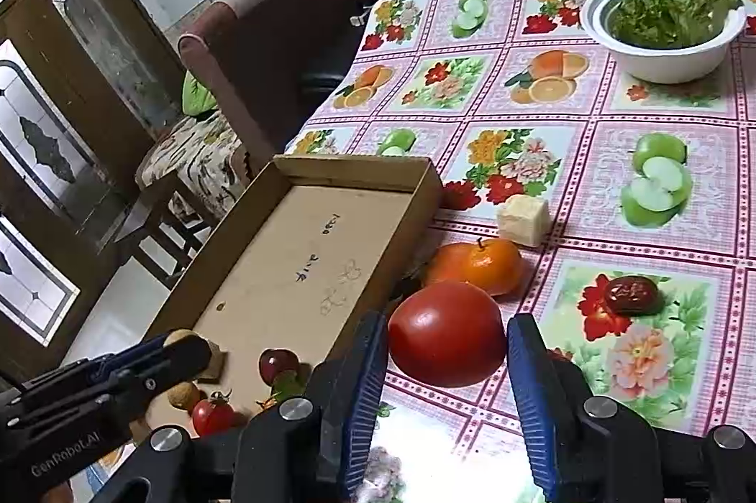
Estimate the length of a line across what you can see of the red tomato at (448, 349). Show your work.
Actual span ≈ 3.1 cm
Opposite edges: (435, 282), (456, 387)
Apparent span = √((456 − 435)² + (387 − 282)²) = 107 px
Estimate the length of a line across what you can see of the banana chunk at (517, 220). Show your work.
Actual span ≈ 3.7 cm
Opposite edges: (495, 217), (550, 225)
Apparent span = √((550 − 495)² + (225 − 217)²) = 56 px
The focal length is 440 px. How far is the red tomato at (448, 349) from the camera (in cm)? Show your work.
Depth = focal length × actual span ÷ apparent span = 440 × 3.1 ÷ 107 = 12.7 cm
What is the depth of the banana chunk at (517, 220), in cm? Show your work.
Depth = focal length × actual span ÷ apparent span = 440 × 3.7 ÷ 56 = 29.1 cm
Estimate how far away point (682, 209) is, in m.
0.26
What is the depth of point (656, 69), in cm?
31.5
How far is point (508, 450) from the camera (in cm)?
20.5
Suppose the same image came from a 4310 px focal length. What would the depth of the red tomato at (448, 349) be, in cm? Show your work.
Depth = focal length × actual span ÷ apparent span = 4310 × 3.1 ÷ 107 = 124.9 cm
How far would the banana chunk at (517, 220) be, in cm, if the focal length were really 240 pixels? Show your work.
Depth = focal length × actual span ÷ apparent span = 240 × 3.7 ÷ 56 = 15.9 cm
